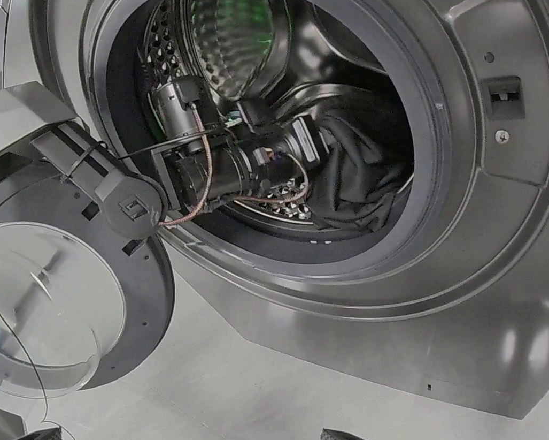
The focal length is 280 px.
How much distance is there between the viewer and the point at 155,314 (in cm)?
40.5

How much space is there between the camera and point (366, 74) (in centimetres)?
41.5

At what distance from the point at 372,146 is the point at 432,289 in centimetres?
14.0

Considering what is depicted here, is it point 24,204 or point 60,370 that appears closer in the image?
point 24,204

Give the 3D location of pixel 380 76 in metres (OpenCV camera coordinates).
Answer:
(0.161, -0.209, 0.408)

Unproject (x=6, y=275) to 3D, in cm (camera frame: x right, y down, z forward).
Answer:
(-37.5, 6.0, 27.0)

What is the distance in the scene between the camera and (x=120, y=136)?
0.280 m

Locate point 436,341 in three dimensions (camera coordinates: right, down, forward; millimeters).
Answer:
(190, 122, 289)

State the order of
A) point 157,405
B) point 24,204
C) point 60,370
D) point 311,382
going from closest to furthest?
point 24,204 → point 60,370 → point 311,382 → point 157,405

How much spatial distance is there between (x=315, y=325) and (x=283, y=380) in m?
0.236

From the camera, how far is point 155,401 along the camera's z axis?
2.052 feet

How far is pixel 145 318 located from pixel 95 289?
9.8cm

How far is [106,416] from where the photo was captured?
2.091 ft

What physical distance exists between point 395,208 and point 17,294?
1.654 feet

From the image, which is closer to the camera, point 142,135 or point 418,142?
point 418,142

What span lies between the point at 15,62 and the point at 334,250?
41.7 cm

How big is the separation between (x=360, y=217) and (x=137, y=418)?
0.788 metres

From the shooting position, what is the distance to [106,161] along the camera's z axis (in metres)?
0.198

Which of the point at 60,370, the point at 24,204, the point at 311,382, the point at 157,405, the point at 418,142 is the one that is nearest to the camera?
the point at 418,142

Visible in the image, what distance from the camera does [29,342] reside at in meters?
0.322

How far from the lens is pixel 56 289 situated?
0.313 metres

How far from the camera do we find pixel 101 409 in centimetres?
67.2

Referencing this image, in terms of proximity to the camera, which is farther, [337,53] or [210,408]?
[210,408]
